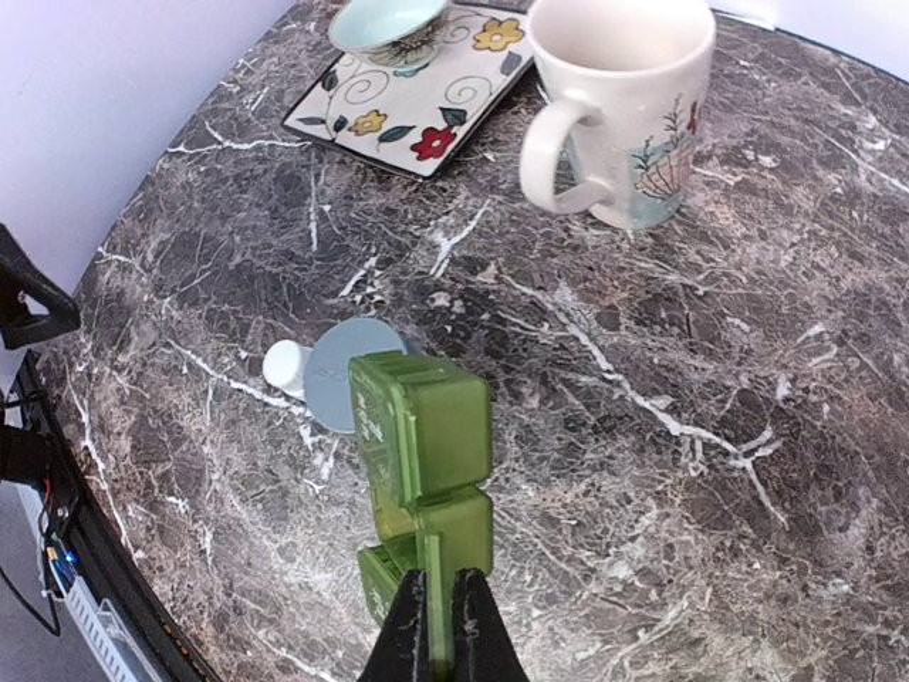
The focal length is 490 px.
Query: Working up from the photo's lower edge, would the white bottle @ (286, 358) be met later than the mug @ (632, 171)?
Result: no
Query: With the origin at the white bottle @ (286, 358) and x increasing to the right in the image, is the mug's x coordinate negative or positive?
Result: positive
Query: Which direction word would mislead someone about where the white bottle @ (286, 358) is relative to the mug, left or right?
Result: right
